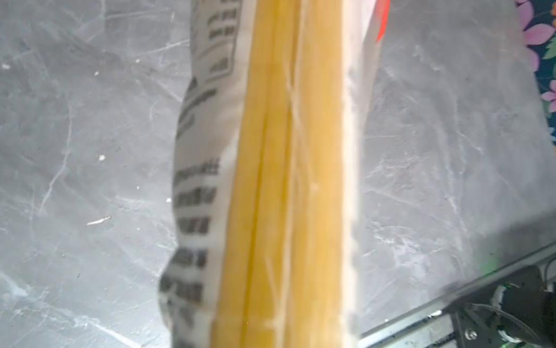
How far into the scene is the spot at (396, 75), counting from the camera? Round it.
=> Approximately 50 centimetres.
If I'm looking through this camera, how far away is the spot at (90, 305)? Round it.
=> The camera is 30 centimetres from the spot at (90, 305).
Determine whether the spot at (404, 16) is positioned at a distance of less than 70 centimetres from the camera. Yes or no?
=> Yes.
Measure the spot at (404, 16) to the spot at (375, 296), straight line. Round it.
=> Around 37 centimetres.
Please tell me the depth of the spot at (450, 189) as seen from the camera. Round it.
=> Depth: 53 centimetres.
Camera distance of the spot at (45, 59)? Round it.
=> Roughly 29 centimetres.
